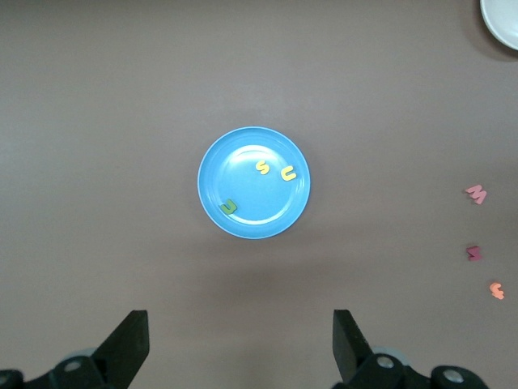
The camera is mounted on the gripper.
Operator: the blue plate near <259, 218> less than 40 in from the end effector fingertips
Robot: yes
